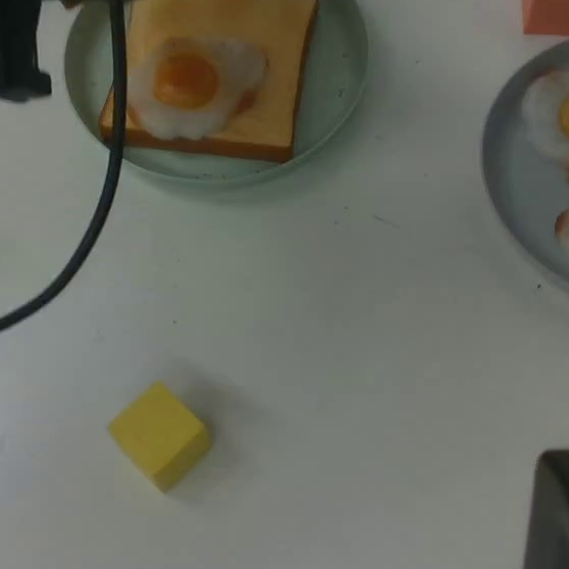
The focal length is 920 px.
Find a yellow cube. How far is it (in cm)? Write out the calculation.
Pixel: (159, 433)
Opposite edges: (131, 404), (191, 467)
Size in the image = √((191 - 131)² + (467 - 404)²) = 87 px
True size ≈ 4.3 cm
Depth = focal length · true size / size in the image = 920 · 4.3 / 87 = 45.5 cm
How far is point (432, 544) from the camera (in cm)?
45.0
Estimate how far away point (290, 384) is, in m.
0.488
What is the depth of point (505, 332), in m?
0.494
